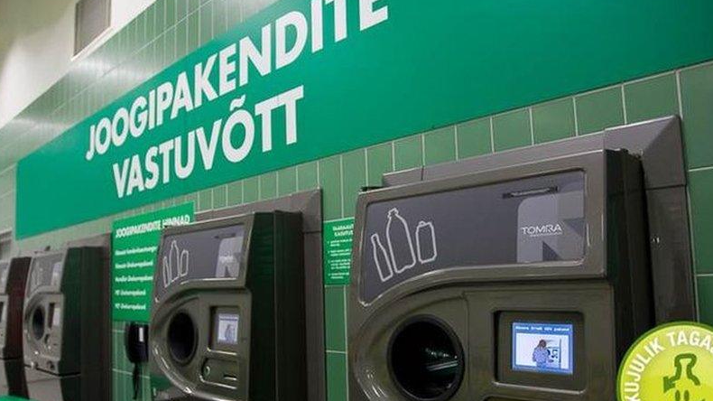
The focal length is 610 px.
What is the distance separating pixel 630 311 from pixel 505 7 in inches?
32.1

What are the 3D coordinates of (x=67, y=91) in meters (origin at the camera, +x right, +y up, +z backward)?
(-1.97, 0.74, -4.13)

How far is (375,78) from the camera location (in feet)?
6.11

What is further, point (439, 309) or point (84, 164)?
point (84, 164)

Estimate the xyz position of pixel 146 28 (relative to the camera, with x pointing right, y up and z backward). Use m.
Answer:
(-1.11, 0.91, -3.22)

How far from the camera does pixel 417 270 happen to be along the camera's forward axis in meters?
1.28

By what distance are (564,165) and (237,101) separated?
5.25ft

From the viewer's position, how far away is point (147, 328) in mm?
2955

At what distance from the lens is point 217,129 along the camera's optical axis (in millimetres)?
2547

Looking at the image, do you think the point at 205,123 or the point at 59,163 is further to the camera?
the point at 59,163

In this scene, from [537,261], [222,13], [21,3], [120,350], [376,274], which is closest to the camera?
[537,261]

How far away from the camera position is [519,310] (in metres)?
1.13

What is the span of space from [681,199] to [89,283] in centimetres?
300

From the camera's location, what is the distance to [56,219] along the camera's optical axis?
13.5 feet

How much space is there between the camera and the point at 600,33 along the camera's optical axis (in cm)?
135

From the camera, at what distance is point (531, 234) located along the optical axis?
1133mm

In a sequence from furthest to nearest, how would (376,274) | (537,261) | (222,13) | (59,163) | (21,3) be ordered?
(21,3), (59,163), (222,13), (376,274), (537,261)

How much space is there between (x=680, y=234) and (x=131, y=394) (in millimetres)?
2716

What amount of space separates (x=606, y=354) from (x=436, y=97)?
0.88 metres

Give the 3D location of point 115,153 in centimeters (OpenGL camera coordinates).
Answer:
(-133, 26, -336)

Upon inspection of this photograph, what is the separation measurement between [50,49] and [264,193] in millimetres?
3164

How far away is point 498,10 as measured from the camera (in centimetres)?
155

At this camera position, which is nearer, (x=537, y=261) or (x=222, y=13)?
(x=537, y=261)
